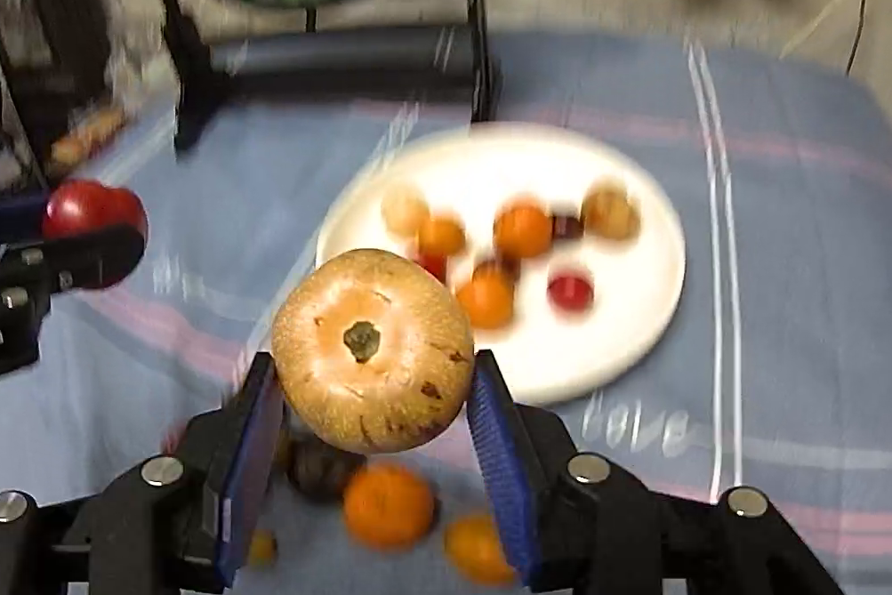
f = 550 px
<question>Suppose the red fruit at column 81, row 206 stays put and the tan round fruit at column 373, row 343 gets nudged away from it. Seen from the camera, does the tan round fruit at column 373, row 343 slide right or left?
1: left
2: right</question>
<answer>2</answer>
<question>For a grab at the centre of this view, which way would the grab be too far relative to the blue cloth at column 817, row 347, left or right?
1: left
2: right</question>
<answer>1</answer>
